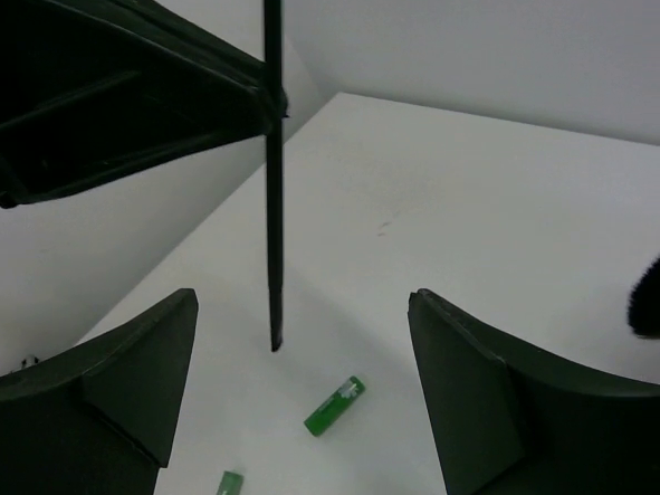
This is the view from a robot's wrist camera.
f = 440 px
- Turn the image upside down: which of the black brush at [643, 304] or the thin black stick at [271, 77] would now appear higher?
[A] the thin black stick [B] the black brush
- [B] the black brush
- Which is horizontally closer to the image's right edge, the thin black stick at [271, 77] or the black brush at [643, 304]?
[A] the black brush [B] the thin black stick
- [A] the black brush
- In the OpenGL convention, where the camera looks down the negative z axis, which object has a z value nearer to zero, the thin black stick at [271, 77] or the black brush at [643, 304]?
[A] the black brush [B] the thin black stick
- [B] the thin black stick
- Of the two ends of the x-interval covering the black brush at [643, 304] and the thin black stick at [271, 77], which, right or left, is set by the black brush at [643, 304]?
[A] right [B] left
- [A] right
